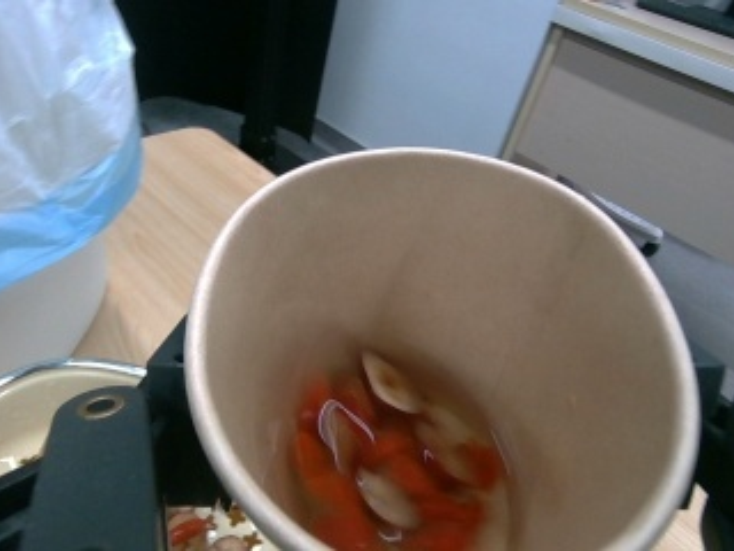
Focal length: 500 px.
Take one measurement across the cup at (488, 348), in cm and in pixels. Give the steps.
True size ≈ 7.1 cm
Edges: (186, 348), (686, 348)
Size in pixels = 686 − 186 = 500 px
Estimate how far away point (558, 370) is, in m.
0.097
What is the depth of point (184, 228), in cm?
47.8
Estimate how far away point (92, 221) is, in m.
0.241
